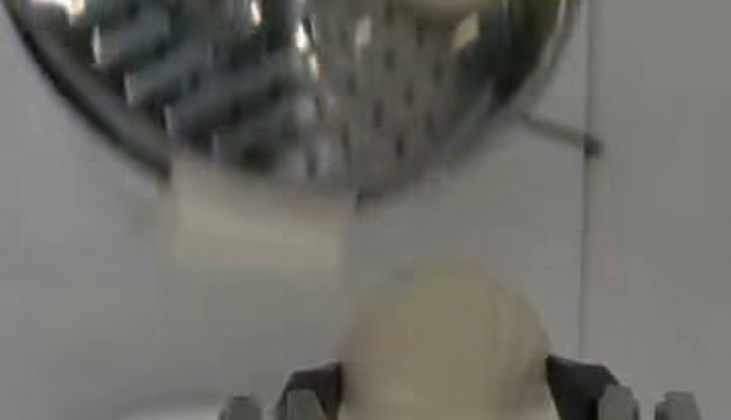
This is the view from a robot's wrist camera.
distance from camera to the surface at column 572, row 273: 58.9 centimetres
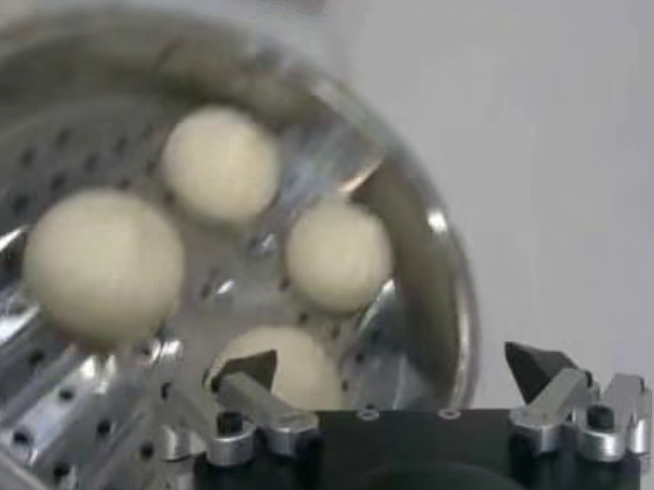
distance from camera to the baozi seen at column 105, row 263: 27.4 centimetres
